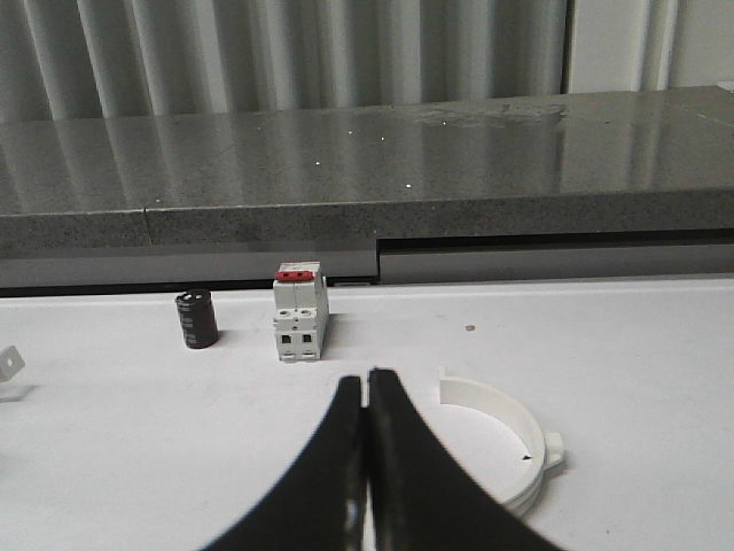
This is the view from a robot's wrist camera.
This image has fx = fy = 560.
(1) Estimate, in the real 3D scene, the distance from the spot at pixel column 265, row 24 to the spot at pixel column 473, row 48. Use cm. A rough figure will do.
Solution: Roughly 39 cm.
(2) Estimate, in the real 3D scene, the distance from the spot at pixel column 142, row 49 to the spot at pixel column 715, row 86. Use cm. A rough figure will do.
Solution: Roughly 106 cm.
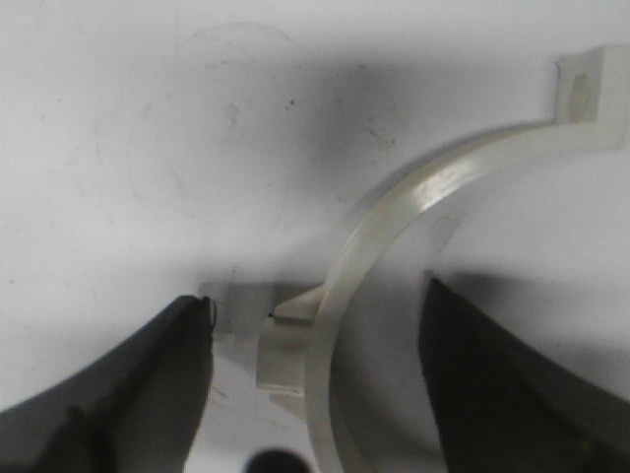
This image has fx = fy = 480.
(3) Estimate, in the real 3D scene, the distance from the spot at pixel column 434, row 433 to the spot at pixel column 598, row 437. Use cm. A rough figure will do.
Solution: Roughly 7 cm.
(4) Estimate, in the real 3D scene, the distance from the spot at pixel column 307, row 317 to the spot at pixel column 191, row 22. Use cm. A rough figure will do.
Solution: Roughly 8 cm.
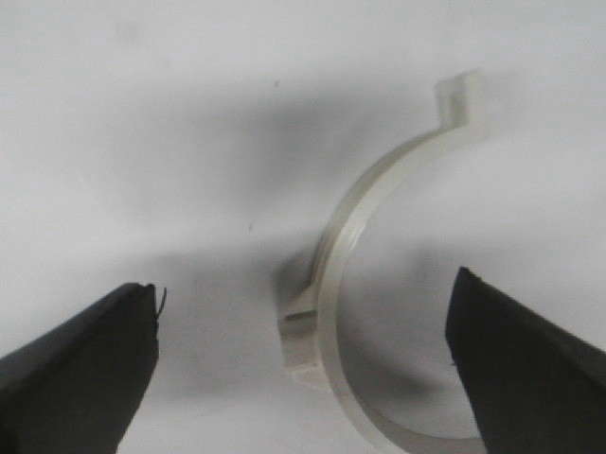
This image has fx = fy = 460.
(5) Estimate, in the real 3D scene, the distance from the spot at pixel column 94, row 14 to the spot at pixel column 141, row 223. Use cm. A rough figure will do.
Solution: Roughly 7 cm.
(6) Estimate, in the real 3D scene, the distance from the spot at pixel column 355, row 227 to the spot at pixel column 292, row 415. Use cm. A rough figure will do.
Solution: Roughly 7 cm.
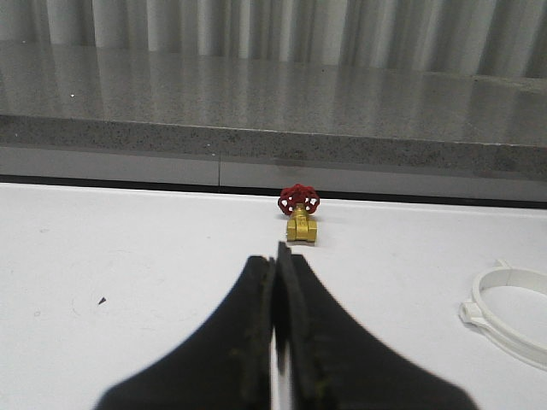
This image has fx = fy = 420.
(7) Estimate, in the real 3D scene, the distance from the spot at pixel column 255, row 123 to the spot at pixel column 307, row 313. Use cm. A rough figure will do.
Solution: Roughly 50 cm.
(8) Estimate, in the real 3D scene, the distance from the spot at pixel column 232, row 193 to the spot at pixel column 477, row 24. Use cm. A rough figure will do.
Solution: Roughly 85 cm.
